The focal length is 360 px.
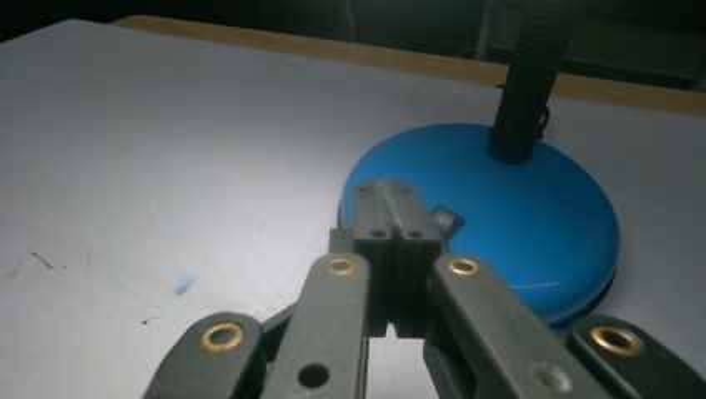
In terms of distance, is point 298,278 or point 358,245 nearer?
point 358,245

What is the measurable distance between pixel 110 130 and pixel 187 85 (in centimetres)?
8.6

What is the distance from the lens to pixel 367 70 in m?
0.355

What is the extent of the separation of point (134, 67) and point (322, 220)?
31.4 cm

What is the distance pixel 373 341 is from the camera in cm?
15.7

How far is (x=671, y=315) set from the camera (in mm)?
161

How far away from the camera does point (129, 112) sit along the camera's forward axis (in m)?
0.312

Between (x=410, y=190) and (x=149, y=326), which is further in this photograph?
(x=149, y=326)

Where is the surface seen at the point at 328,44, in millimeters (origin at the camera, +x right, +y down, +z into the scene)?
(-30, -196, 457)

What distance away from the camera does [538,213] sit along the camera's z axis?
0.572 ft

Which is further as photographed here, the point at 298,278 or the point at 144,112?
the point at 144,112

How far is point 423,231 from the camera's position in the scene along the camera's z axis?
79 millimetres

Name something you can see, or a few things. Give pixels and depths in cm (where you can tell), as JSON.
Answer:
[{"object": "black corrugated gooseneck", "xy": [527, 78], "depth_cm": 17.4}, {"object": "small switch", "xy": [443, 221]}]

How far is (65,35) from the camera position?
17.98 inches

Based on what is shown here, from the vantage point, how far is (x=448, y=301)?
0.063 metres

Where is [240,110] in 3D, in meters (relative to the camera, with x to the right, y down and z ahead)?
(-0.095, -0.076, 0.308)

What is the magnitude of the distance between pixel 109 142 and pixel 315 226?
0.191m

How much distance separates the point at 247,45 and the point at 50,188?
0.948 ft
